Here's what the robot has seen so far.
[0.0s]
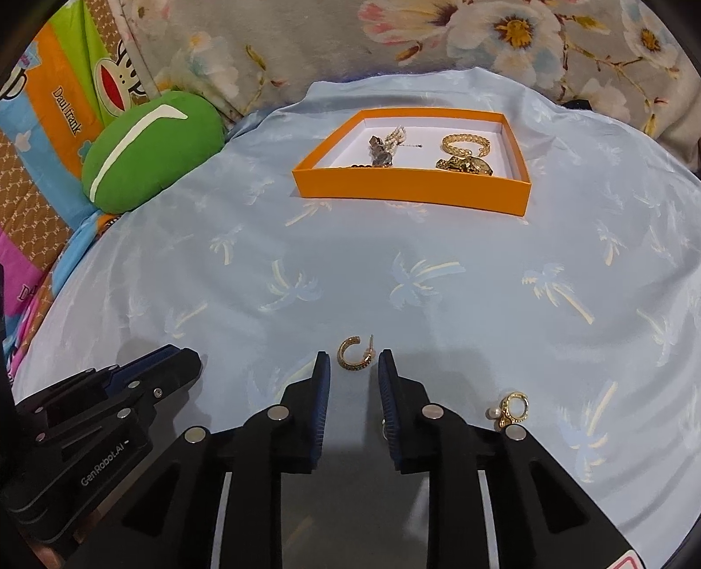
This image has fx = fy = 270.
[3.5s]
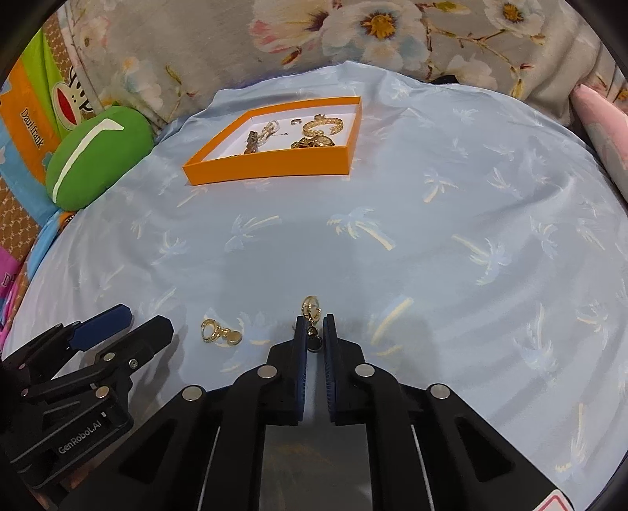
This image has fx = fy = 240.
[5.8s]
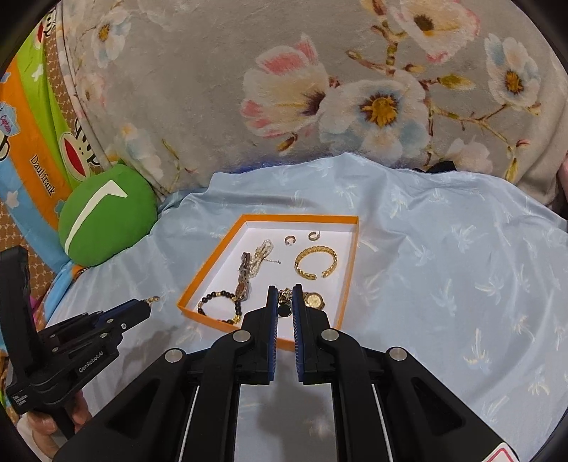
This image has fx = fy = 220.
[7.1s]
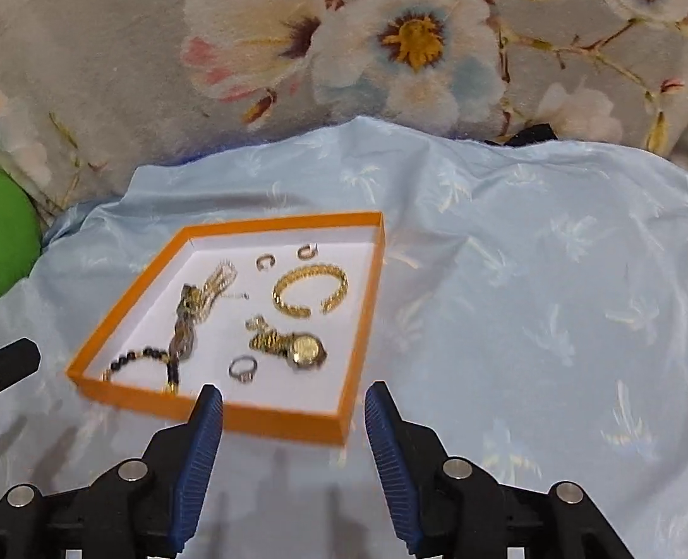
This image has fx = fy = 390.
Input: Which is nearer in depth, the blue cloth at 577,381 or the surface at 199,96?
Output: the blue cloth at 577,381
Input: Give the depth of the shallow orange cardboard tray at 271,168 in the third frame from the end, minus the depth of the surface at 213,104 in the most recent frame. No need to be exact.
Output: -18 cm
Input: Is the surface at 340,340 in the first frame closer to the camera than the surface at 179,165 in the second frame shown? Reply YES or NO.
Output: YES
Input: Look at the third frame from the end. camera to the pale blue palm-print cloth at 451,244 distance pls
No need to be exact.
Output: about 15 cm
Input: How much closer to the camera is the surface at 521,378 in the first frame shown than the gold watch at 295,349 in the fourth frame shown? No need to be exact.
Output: 14 cm
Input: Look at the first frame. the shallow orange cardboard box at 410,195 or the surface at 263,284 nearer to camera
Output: the surface at 263,284
